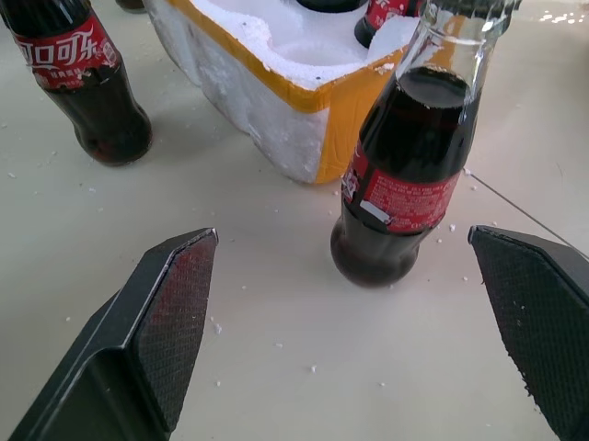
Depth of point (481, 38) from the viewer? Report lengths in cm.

11.8 cm, roughly.

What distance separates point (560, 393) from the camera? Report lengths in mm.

Around 66 mm.

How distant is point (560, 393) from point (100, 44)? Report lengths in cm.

Just about 27.0 cm.

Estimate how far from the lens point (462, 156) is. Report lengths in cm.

That's 15.4 cm.

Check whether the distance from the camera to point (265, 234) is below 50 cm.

yes

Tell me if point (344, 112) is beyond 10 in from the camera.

no

